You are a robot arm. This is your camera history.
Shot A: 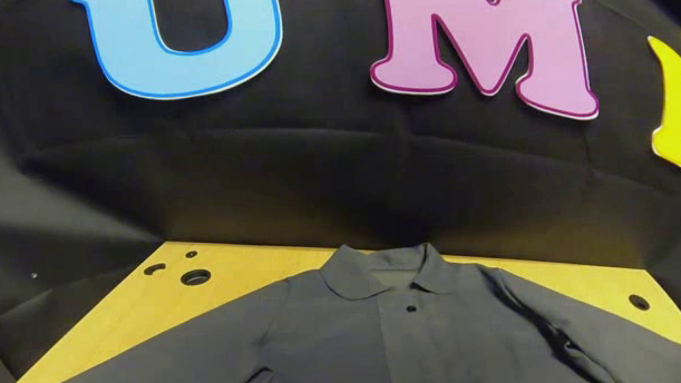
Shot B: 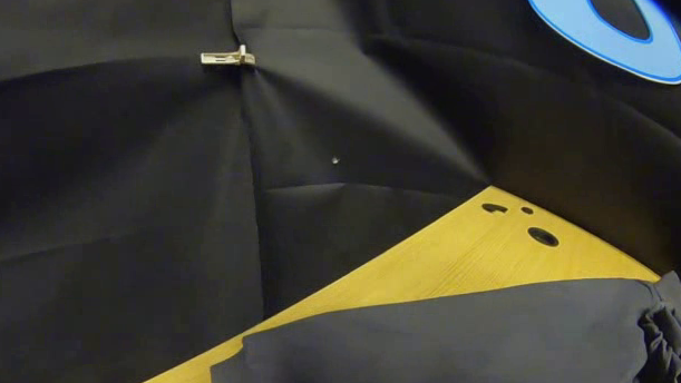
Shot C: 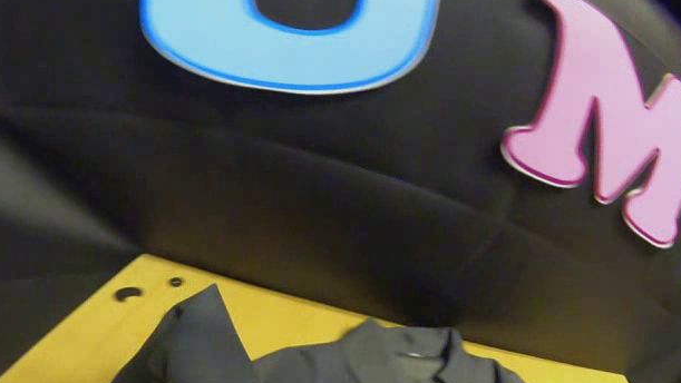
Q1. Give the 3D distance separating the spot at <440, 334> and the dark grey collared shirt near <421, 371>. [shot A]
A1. 8.1 centimeters

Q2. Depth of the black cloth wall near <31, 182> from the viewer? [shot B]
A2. 38.8 centimeters

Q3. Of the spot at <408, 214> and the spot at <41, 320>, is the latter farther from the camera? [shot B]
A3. No

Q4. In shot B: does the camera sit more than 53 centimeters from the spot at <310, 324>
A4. No

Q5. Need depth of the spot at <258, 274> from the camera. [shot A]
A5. 53.6 centimeters

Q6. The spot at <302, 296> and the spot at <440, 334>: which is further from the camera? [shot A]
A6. The spot at <302, 296>

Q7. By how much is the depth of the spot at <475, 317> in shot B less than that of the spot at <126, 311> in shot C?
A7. 7.5 centimeters

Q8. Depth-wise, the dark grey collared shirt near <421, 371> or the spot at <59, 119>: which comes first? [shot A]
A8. The dark grey collared shirt near <421, 371>

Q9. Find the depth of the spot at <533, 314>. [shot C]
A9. 47.0 centimeters

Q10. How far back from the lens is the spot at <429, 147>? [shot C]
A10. 36.7 centimeters

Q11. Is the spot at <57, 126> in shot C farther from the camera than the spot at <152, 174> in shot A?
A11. No

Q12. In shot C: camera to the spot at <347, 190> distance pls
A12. 39.7 centimeters

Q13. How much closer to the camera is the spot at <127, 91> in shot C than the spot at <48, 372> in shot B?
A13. 9.0 centimeters

